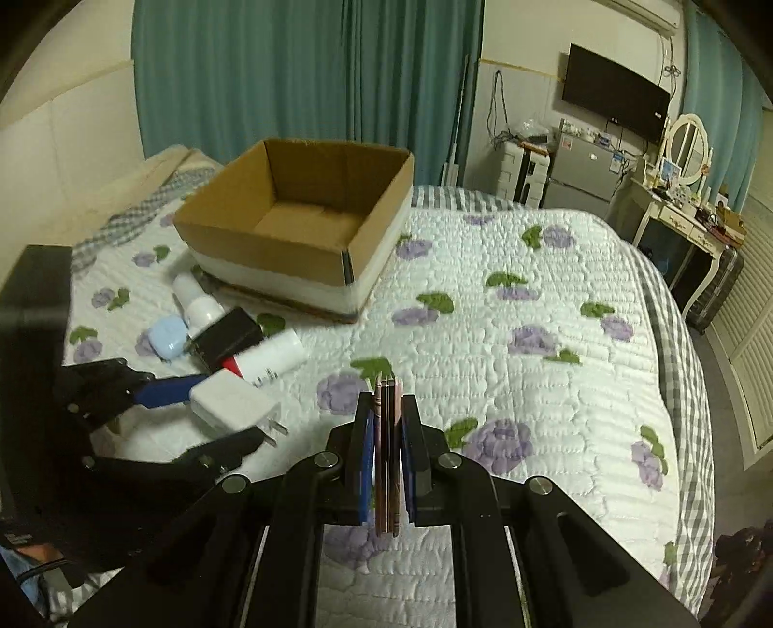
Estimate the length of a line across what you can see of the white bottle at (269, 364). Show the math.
Physical size ≈ 3.5 cm
Edge pixels: (258, 344), (277, 378)
Size in the image = sqrt((277 - 258)^2 + (378 - 344)^2) = 39 px
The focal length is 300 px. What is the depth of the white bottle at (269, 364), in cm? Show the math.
Depth = focal length * physical size / size in the image = 300 * 3.5 / 39 = 26.9 cm
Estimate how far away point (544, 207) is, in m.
1.422
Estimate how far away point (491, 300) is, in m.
0.295
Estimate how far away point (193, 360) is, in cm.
26.3
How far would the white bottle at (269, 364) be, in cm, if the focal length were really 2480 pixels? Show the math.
Depth = focal length * physical size / size in the image = 2480 * 3.5 / 39 = 222.6 cm
